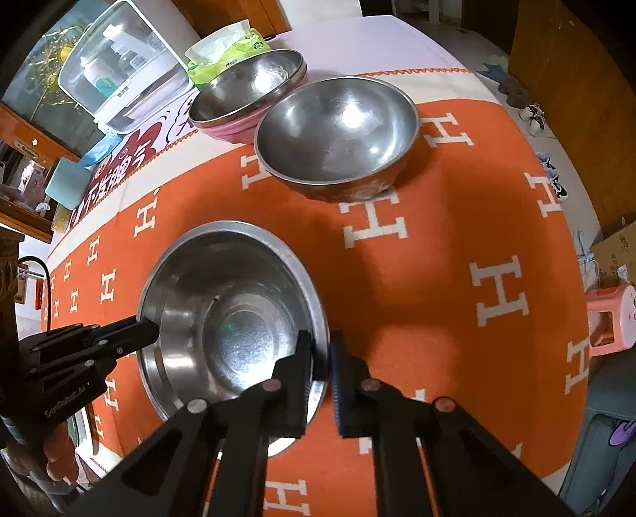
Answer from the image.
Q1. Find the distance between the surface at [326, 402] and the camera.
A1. 15.1 centimetres

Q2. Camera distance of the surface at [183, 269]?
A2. 15.9 centimetres

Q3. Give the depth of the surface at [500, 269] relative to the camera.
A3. 14.0 centimetres

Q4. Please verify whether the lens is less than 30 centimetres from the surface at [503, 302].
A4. yep

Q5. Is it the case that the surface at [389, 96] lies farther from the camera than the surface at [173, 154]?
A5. nope

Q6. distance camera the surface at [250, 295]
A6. 17.1 centimetres

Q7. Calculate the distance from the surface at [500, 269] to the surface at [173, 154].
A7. 39.4 centimetres

